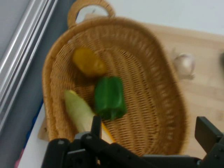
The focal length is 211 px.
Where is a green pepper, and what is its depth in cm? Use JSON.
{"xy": [110, 98], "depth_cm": 41.6}
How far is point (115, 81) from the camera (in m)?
0.430
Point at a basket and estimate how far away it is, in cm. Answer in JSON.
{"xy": [157, 105], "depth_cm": 45.5}
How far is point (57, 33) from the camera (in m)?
0.737
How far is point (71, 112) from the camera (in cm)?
42.5
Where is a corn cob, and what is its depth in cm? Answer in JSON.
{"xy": [78, 109], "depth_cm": 42.2}
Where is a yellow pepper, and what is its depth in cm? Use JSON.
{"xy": [88, 63], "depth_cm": 46.4}
